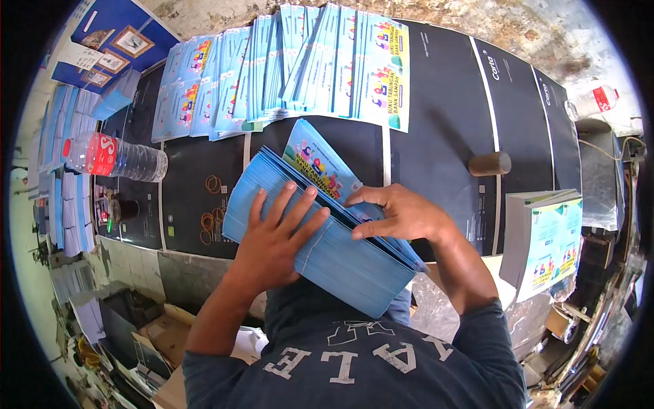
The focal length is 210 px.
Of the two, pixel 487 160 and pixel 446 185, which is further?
pixel 446 185

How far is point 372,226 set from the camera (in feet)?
0.914

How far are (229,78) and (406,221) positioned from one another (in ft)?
1.505

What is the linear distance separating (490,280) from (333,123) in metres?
0.412

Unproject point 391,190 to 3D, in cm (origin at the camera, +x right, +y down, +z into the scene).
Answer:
(8.2, -2.2, 28.1)

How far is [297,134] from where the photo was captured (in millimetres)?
334

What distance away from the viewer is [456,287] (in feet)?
0.925

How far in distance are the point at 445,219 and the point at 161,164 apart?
0.618m

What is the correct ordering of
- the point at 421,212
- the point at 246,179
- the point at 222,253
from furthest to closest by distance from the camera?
the point at 222,253 > the point at 246,179 > the point at 421,212

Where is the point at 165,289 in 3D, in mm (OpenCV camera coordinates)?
(-1510, 750, 1339)

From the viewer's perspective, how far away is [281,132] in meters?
0.397

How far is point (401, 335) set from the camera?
10.55 inches

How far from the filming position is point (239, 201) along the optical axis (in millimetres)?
305

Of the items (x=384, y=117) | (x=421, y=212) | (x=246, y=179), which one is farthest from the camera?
(x=384, y=117)

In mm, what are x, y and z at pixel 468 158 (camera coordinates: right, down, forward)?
(297, -105, 379)

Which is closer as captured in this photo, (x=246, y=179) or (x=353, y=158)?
(x=246, y=179)

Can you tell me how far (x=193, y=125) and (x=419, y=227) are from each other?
50.0 cm

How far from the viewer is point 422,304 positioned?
1.190 meters

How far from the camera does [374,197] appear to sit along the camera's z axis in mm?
285

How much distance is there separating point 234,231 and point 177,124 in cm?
31.8

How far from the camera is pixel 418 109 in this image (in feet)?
1.240

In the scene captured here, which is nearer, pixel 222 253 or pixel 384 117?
pixel 384 117

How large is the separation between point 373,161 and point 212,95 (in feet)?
1.302
